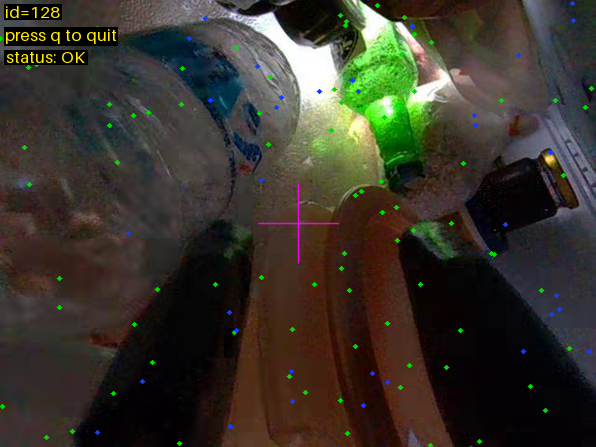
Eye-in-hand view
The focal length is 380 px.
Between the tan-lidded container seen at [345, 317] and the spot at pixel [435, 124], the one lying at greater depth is the spot at pixel [435, 124].
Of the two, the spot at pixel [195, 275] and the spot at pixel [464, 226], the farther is the spot at pixel [464, 226].
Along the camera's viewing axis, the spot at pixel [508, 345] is 6.2 cm out.
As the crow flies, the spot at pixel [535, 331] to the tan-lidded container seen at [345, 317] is 3.8 cm.
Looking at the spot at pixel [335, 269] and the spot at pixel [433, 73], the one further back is the spot at pixel [433, 73].
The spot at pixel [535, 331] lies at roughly 6.2 cm from the camera.
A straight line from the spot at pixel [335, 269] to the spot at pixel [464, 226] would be 34.9 cm long.
